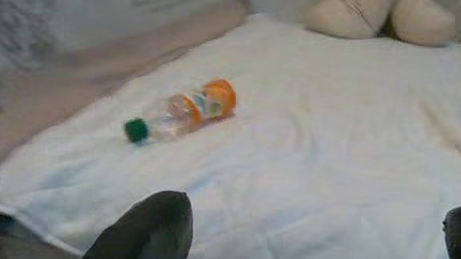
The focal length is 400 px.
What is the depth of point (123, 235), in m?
0.076
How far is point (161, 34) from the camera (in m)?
0.908
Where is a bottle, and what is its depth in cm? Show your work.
Pixel: (175, 115)
Endpoints: (174, 96), (187, 132)
Size in pixels = sqrt((187 - 174)**2 + (132 - 96)**2) = 38 px
Actual size ~ 5.5 cm
Depth = focal length * actual size / size in pixels = 400 * 5.5 / 38 = 57.9 cm
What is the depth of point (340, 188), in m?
0.499
